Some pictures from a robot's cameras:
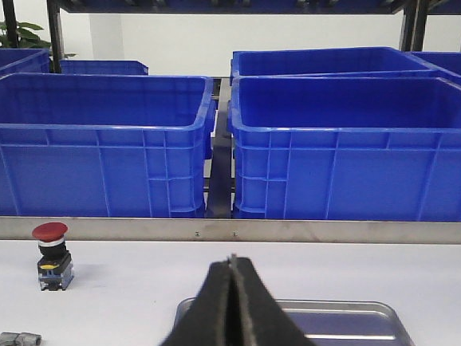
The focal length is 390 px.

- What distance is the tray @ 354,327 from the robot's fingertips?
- 34.2 centimetres
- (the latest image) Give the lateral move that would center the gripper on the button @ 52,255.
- 20.8 centimetres to the left
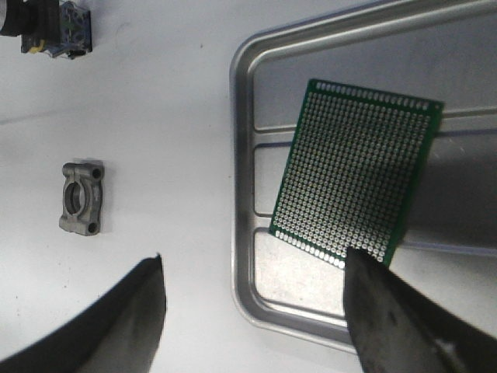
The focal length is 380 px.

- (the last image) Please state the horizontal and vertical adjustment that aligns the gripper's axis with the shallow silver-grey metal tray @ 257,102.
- 0.2 centimetres to the right, then 3.7 centimetres up
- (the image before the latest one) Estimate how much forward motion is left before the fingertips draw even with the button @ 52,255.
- 30.6 centimetres
